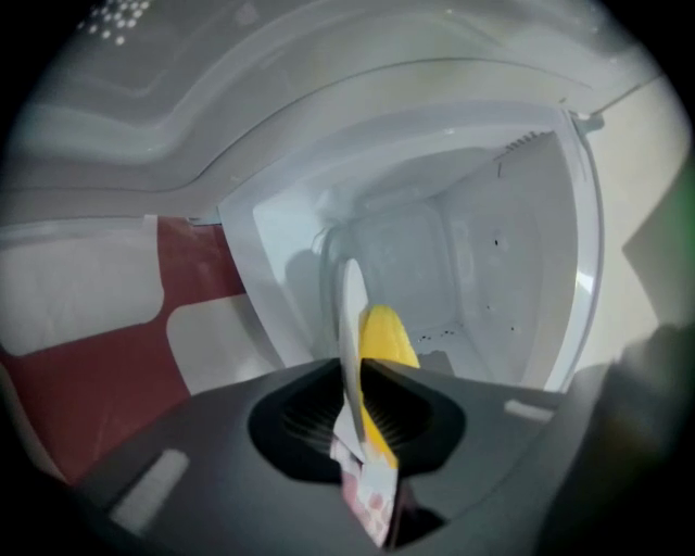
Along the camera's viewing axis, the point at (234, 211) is 77 millimeters out.
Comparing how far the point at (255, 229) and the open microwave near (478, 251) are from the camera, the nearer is the point at (255, 229).
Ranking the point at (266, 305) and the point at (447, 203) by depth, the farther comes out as the point at (447, 203).
